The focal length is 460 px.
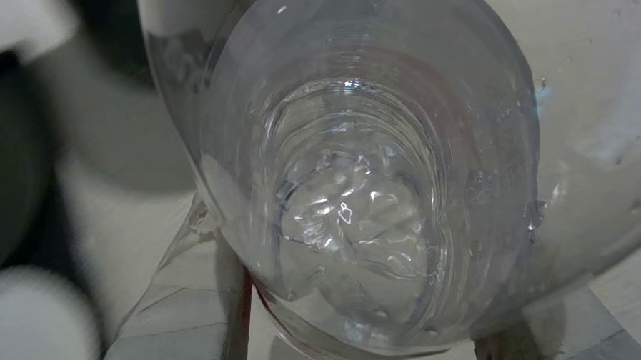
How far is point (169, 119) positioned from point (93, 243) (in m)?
0.09

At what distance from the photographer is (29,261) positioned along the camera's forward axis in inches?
10.38

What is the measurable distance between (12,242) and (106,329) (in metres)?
0.07

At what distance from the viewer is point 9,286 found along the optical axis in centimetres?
24.9

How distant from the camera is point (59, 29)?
31.9cm

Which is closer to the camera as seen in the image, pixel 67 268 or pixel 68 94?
pixel 67 268

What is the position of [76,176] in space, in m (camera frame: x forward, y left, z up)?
(0.284, 0.150, 0.002)

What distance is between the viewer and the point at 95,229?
27.4 cm

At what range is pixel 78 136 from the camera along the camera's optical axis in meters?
0.29

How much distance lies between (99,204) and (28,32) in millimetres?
140

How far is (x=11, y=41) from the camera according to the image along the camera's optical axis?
314mm

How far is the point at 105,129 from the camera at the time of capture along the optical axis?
11.66 inches

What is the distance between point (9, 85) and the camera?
0.30 meters

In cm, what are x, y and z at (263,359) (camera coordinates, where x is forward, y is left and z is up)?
(25.5, 3.1, -10.0)

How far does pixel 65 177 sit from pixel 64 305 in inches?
3.09
